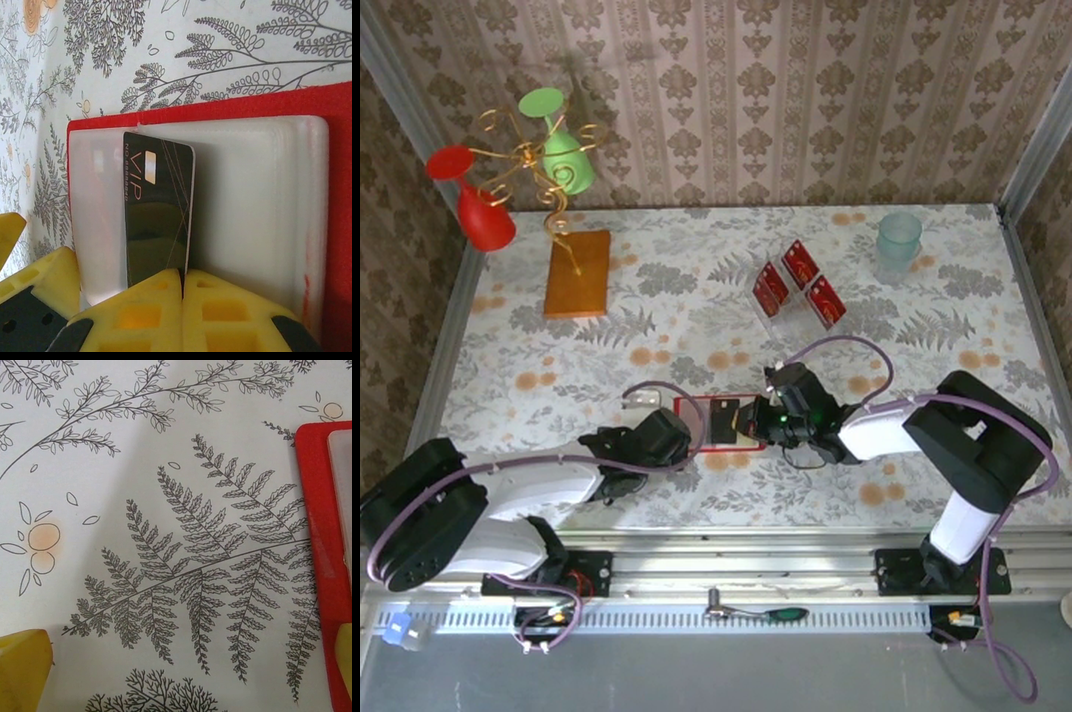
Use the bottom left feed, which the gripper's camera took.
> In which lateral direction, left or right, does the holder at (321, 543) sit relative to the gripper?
Right.
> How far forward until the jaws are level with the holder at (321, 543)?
2.1 centimetres.
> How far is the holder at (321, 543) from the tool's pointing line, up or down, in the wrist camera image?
Up 2.5 centimetres.
